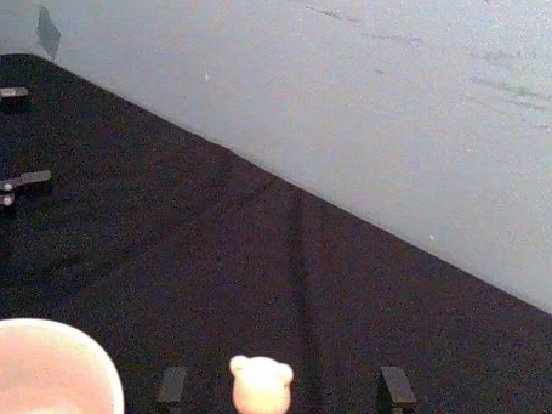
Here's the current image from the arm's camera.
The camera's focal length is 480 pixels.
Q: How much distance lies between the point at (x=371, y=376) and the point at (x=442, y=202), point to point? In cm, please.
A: 16.7 centimetres
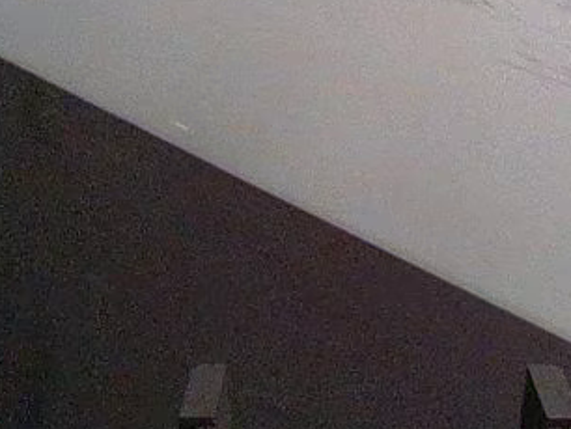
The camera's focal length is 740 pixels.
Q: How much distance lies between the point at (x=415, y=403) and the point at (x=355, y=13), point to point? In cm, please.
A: 21.6 centimetres
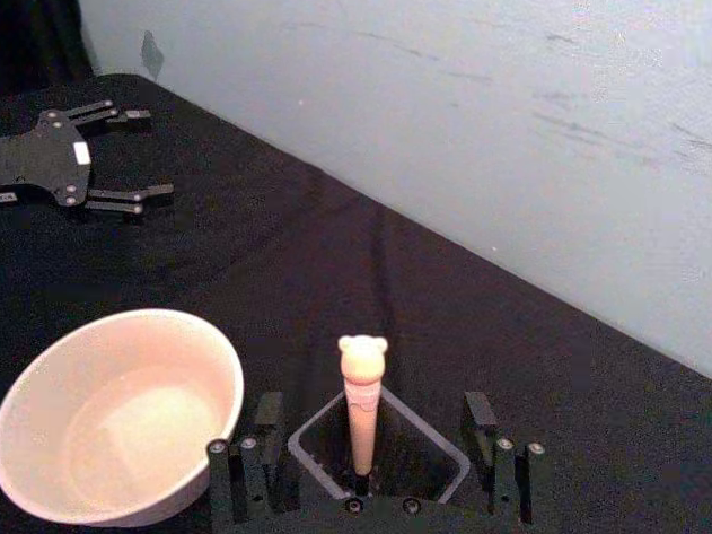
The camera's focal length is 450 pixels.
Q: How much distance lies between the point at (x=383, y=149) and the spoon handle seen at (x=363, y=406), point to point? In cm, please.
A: 36.2 centimetres
